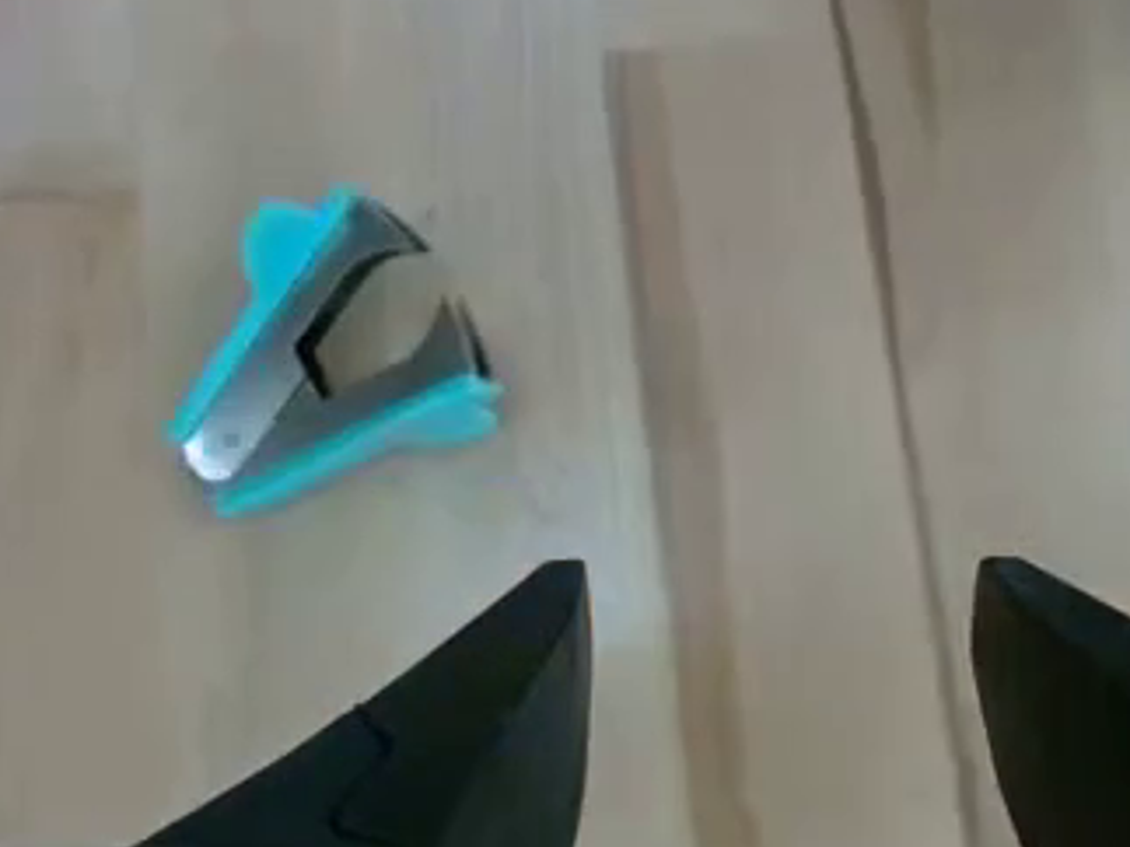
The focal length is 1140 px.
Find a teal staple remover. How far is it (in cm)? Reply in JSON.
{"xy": [274, 432], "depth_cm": 18.9}
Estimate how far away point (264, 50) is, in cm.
21.3
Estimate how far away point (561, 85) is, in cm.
20.9
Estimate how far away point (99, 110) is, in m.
0.212
